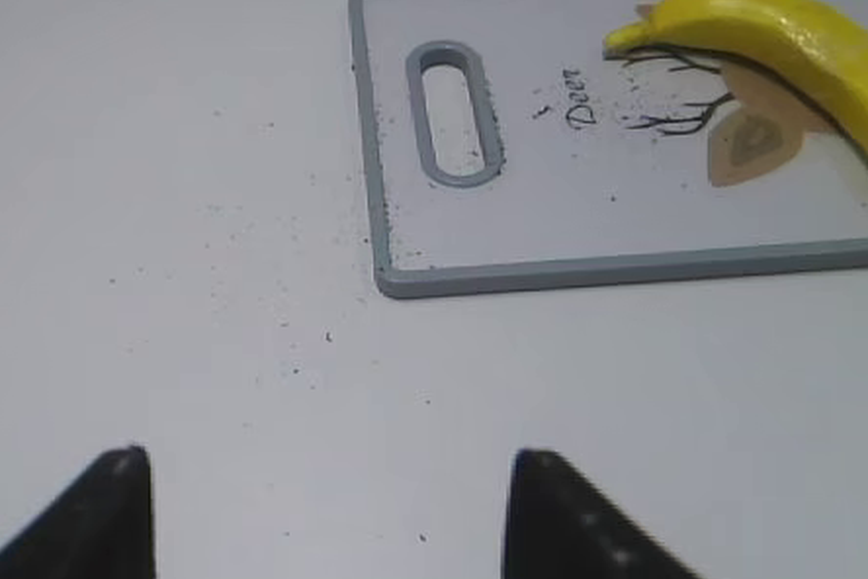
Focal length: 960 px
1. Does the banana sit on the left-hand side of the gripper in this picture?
No
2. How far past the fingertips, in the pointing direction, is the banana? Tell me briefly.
I'd say 39 cm.
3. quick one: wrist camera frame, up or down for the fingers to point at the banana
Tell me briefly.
Direction: up.
